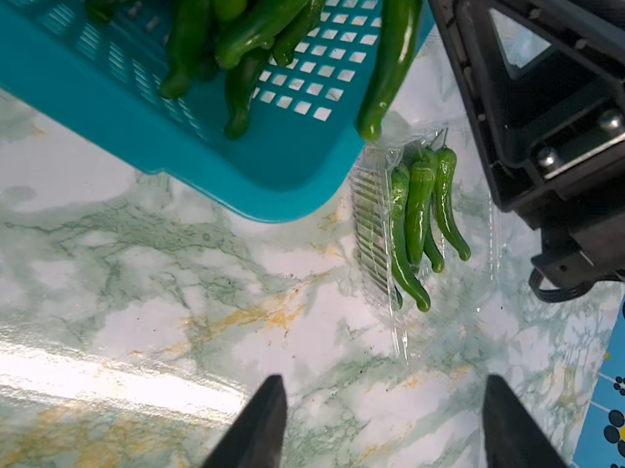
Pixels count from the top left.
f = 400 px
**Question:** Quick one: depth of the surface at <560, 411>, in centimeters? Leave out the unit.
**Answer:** 70.8

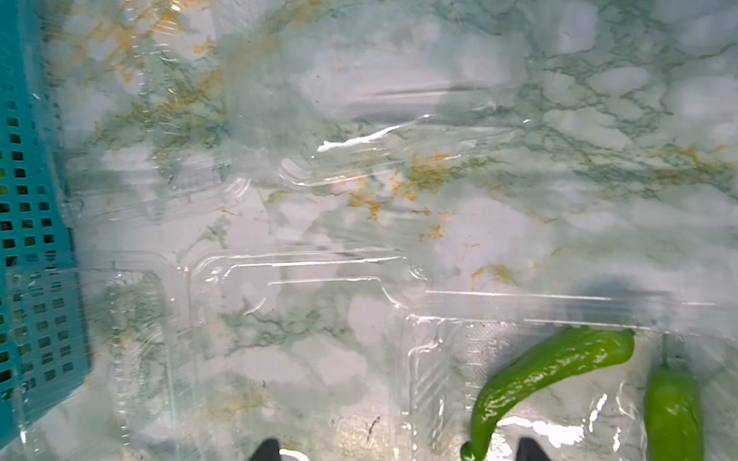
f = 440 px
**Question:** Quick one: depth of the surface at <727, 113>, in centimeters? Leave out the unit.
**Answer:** 17.7

